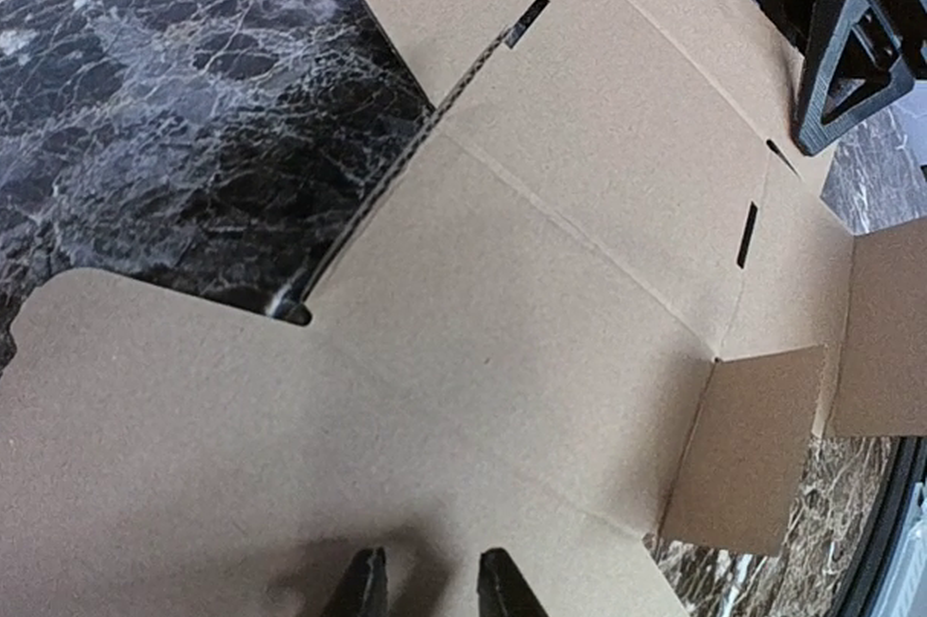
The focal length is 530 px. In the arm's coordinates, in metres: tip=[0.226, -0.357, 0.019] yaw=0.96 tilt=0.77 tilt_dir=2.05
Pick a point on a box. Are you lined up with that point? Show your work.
Box: pixel (596, 318)
Going straight down, the gripper lands at: (420, 561)
Error right in the image ≈ 0.048 m
Error up in the image ≈ 0.055 m
Image right, in the arm's axes = (cos(yaw), sin(yaw)) = (cos(0.96), sin(0.96)) = (0.574, 0.819)
Image up, in the arm's axes = (-sin(yaw), cos(yaw)) = (-0.819, 0.574)
Move = error right × image right + error up × image up = 0.048 × (0.574, 0.819) + 0.055 × (-0.819, 0.574) = (-0.017, 0.071) m
New position = tip + move = (0.226, -0.357) + (-0.017, 0.071) = (0.209, -0.286) m
Distance to move = √((-0.017)² + 0.071²) = 0.073 m
Lined up (within 0.02 m)? 0.073 ≥ 0.02, so no
